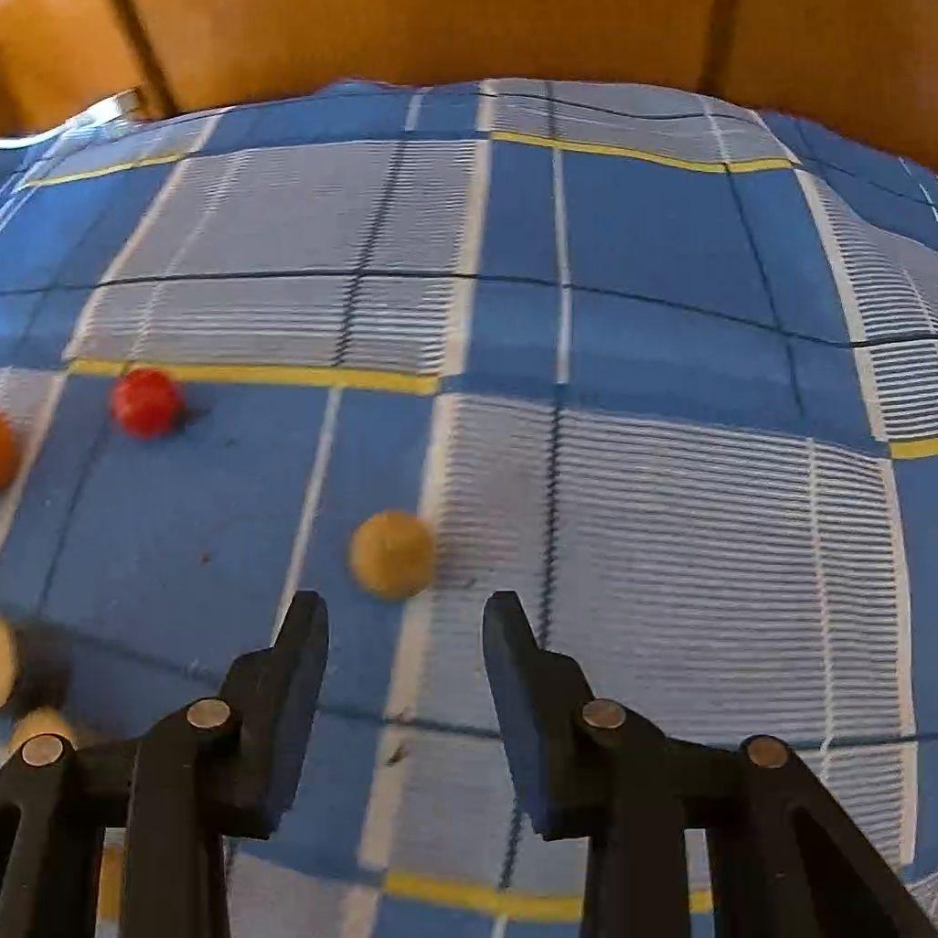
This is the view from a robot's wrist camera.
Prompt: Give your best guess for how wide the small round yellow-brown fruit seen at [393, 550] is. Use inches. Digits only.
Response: 0.9

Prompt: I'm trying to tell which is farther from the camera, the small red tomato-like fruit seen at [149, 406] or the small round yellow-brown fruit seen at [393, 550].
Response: small red tomato-like fruit

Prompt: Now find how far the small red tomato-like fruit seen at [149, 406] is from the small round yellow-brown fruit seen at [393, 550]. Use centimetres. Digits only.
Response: 10.4

